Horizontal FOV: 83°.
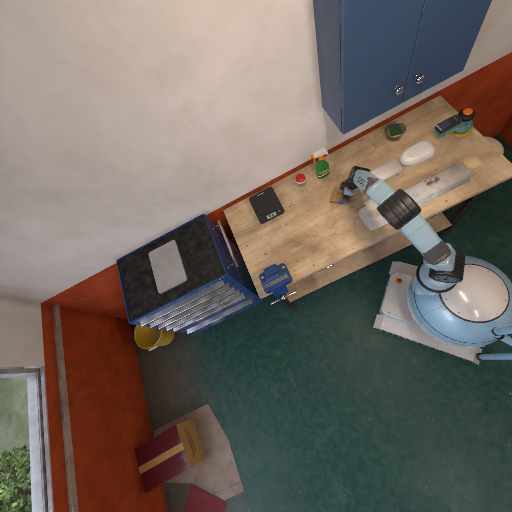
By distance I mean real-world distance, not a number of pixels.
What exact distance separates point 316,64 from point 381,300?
1738 mm

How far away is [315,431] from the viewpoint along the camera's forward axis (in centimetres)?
212.3

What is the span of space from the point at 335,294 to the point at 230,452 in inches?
58.67

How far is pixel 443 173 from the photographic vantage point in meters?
1.526

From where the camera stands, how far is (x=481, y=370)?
6.456 feet

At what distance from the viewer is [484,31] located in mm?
1457

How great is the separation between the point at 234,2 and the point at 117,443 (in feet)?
8.678

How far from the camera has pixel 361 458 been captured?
199.4 centimetres

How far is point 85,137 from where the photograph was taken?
45.43 inches

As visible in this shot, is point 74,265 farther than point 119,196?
Yes

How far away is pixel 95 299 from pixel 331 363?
192.8 centimetres

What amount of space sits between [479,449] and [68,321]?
2.969m

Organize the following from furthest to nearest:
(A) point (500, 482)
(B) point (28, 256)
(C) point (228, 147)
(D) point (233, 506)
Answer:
(D) point (233, 506), (A) point (500, 482), (B) point (28, 256), (C) point (228, 147)

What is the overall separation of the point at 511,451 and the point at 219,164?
2491mm

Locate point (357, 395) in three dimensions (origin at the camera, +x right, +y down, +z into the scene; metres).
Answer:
(0.749, 1.030, 2.123)

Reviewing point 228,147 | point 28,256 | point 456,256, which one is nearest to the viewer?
point 456,256

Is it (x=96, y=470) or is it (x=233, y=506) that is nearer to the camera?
(x=96, y=470)

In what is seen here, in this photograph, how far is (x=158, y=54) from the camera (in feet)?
3.289

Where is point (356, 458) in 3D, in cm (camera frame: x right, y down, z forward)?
(70.0, 140.9, 200.2)

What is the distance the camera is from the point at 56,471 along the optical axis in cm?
163.0

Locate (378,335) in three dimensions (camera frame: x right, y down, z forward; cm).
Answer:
(94.3, 61.2, 221.4)

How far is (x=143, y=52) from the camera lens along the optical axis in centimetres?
98.1

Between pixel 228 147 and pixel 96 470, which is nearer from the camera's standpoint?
pixel 228 147
